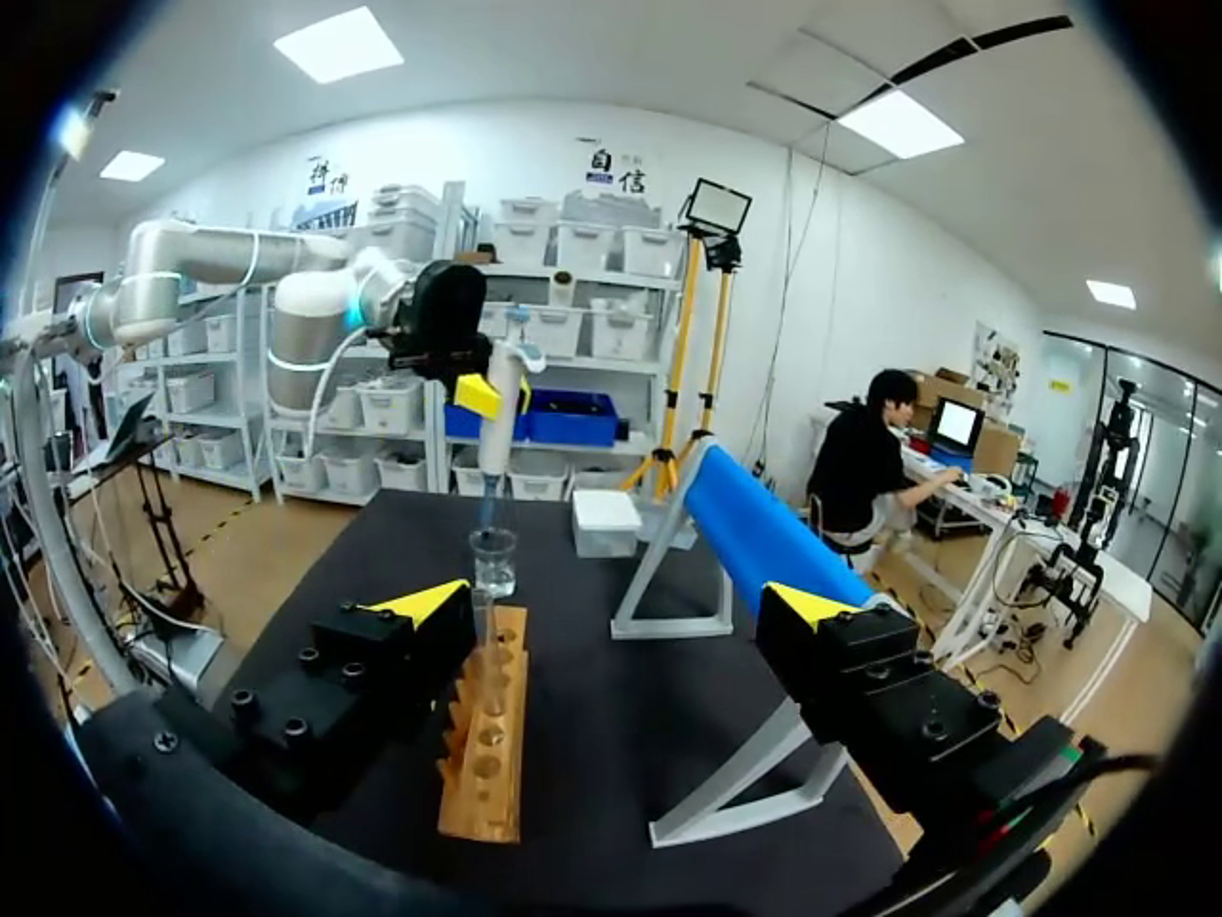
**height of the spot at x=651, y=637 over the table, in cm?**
0.0

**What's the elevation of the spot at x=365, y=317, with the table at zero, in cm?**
37.6

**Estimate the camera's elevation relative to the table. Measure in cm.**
38.0

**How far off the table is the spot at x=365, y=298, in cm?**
39.8

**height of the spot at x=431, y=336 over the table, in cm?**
35.6

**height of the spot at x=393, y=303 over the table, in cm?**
39.0

